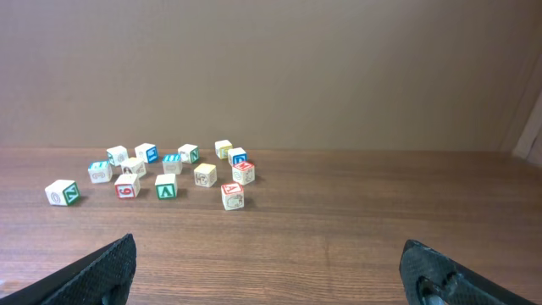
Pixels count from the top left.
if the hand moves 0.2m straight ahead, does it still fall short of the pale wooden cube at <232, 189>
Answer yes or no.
yes

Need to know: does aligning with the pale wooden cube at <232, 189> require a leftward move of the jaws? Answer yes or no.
yes

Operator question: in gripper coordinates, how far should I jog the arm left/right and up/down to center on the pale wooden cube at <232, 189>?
left by 0.058m and down by 0.162m

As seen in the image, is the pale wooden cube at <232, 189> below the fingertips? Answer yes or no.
no

